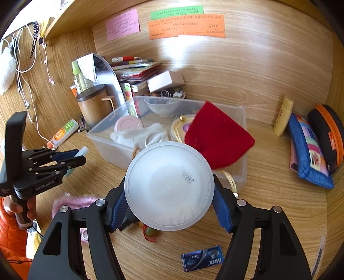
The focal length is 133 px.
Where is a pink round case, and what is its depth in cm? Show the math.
Pixel: (128, 124)
Opposite edges: (114, 124), (141, 121)
Apparent size = √((141 − 114)² + (124 − 121)²) = 27 px
Actual size ≈ 5.4 cm
Distance from the camera = focal length × actual size ÷ apparent size = 133 × 5.4 ÷ 27 = 26.6 cm
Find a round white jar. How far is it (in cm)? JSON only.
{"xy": [169, 185], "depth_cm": 8.4}
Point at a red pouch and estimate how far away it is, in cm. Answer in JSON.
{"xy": [217, 138], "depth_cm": 15.2}
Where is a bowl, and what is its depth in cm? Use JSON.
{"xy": [162, 106], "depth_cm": 30.2}
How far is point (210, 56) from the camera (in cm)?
26.8
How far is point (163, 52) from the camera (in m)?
0.311
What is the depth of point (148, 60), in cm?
32.1
